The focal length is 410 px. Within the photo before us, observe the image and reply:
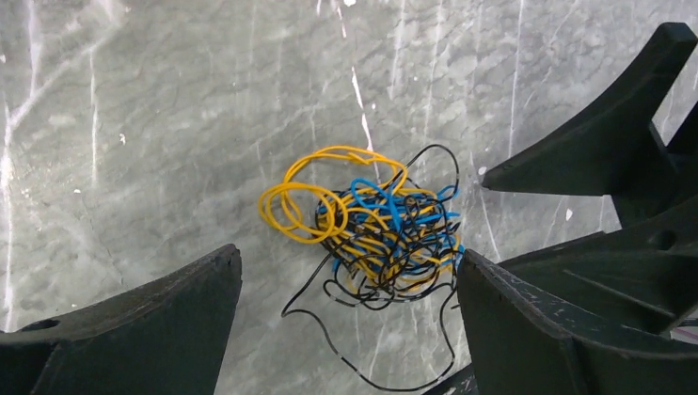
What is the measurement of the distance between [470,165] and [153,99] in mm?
199

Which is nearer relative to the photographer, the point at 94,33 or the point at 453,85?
the point at 94,33

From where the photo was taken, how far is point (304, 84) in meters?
0.226

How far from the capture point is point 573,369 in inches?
2.53

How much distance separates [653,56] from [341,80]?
15.9 cm

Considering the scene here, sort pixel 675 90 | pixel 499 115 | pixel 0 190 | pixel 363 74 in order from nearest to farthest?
pixel 0 190, pixel 363 74, pixel 499 115, pixel 675 90

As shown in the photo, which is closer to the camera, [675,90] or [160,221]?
[160,221]

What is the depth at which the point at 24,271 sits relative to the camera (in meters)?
0.174

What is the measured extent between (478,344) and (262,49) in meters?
0.176

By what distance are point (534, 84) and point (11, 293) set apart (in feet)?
1.113

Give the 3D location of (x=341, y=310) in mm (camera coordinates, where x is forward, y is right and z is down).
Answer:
(241, -4, 68)

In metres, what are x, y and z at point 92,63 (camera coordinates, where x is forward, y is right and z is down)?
(0.182, -0.112, -0.059)

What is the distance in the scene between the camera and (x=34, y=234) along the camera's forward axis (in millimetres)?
175

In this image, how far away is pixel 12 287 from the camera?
172mm

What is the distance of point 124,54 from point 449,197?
7.65 inches

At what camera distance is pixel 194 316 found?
4.28 inches

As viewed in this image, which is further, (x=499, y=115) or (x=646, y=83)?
(x=499, y=115)

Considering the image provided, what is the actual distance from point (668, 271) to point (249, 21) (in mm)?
230

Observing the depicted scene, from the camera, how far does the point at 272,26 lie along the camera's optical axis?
21.7 centimetres

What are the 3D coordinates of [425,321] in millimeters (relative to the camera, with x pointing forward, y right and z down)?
(270, 52, 83)

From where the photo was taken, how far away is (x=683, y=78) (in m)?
0.410

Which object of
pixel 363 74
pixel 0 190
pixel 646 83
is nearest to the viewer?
pixel 0 190

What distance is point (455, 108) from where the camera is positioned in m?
0.274
